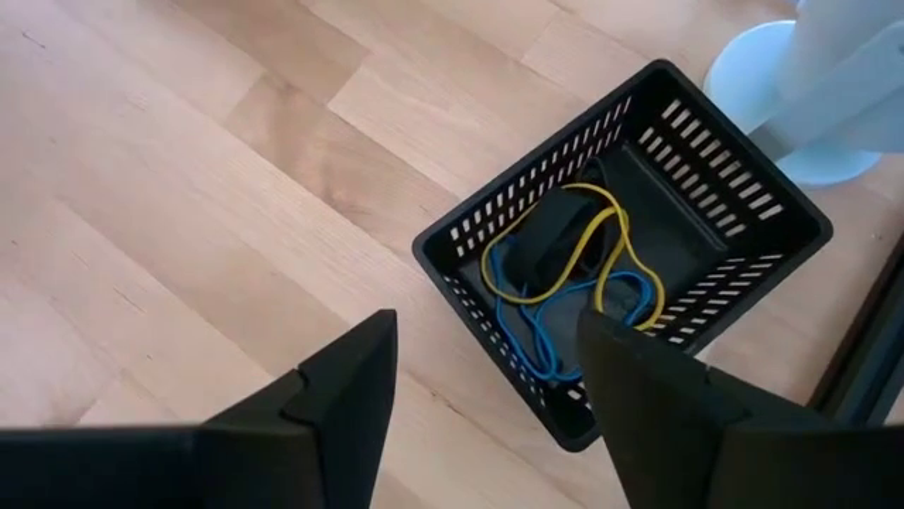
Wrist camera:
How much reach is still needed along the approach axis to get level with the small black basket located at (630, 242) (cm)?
About 14.5cm

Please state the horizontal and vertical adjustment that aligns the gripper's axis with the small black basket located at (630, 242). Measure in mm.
89mm right and 29mm down

